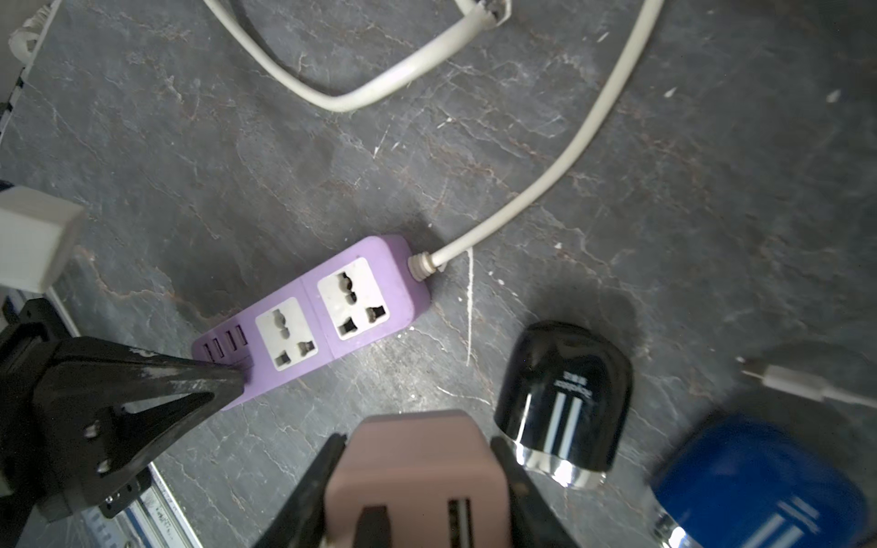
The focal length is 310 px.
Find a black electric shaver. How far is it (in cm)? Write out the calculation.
Location: (564, 398)
Endpoints: (543, 472), (585, 329)
Size in the image = √((585 - 543)² + (472 - 329)²) = 149 px
Actual size ≈ 6.6 cm
Distance = focal length · actual size / size in the image = 310 · 6.6 / 149 = 13.7 cm
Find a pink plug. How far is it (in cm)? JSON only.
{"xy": [417, 470], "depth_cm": 6.9}
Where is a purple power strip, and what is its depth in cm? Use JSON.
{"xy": [361, 303], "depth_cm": 16.4}
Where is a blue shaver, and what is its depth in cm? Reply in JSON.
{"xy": [759, 484], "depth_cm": 12.3}
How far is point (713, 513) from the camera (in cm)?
12.9
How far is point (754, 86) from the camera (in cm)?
13.3
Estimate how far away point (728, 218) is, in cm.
14.2
